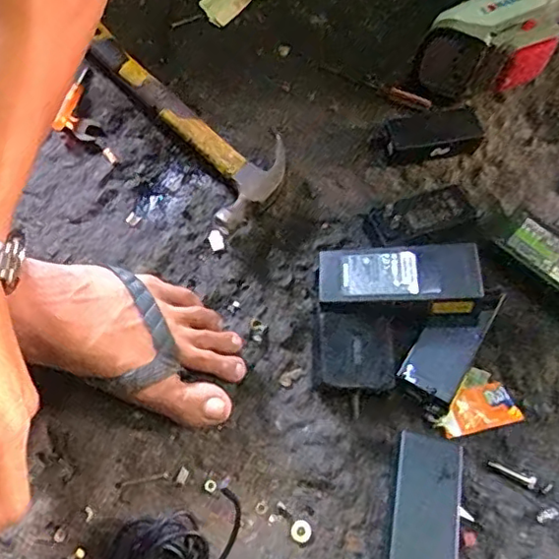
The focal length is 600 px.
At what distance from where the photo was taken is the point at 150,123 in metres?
0.584

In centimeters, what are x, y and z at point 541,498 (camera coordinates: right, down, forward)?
(19.3, 16.0, 46.9)

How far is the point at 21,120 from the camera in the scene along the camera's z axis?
27.7 cm

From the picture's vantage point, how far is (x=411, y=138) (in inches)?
22.12

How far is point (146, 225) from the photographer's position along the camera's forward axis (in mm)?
540

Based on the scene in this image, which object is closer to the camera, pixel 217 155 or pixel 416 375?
pixel 416 375

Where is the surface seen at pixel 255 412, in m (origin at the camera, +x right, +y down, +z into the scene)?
(-0.019, 0.104, 0.481)

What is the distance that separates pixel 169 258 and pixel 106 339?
0.395 feet

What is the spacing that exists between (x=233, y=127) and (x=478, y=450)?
0.357m

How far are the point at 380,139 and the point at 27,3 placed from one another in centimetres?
36.9

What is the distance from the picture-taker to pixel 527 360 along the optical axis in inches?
19.88

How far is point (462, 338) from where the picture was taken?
18.72 inches

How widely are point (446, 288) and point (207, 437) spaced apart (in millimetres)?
217

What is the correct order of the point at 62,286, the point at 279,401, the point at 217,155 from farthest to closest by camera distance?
the point at 217,155 > the point at 279,401 > the point at 62,286

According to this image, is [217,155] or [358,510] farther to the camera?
[217,155]

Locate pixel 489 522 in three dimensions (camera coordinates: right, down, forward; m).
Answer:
(0.152, 0.175, 0.461)

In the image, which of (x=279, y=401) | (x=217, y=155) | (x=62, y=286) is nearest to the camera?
(x=62, y=286)

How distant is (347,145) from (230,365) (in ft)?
0.790

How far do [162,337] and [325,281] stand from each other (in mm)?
141

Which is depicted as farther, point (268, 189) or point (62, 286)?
point (268, 189)

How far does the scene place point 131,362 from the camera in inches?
17.13

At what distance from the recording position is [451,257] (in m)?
0.478

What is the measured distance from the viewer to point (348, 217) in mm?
542
